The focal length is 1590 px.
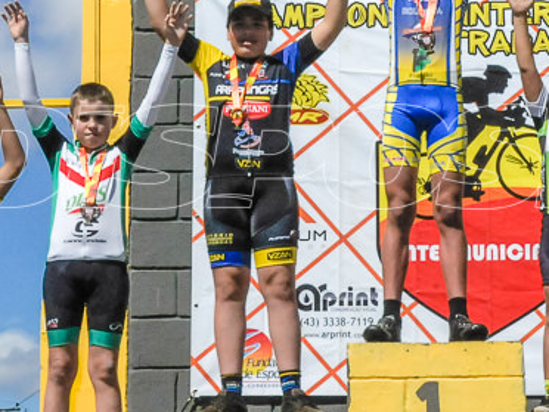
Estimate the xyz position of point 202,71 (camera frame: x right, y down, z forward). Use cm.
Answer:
(-35, -65, 777)

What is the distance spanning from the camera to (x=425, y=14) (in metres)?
7.45

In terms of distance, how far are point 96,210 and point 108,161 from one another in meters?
0.27

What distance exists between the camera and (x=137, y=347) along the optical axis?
9.71 m

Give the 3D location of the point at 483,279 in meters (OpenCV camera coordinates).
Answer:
(1.27, 0.45, 9.70)

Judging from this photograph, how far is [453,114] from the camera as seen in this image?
7.33 meters

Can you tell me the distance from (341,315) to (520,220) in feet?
4.06

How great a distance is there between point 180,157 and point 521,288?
225 cm

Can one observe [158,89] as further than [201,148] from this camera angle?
No

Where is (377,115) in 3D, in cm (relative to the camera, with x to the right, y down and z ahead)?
(64, -56, 989)

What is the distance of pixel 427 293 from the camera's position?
972cm

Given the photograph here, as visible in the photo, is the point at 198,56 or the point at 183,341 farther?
the point at 183,341

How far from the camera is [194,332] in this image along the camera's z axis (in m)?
9.69

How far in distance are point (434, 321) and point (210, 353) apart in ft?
4.50

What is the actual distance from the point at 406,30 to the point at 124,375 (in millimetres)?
3282

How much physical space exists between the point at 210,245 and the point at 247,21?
1.10 m

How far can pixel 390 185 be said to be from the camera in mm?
7216

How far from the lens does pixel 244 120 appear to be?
737 cm

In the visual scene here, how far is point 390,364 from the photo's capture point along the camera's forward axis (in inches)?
272

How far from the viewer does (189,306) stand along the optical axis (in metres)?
9.74

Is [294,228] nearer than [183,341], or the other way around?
[294,228]
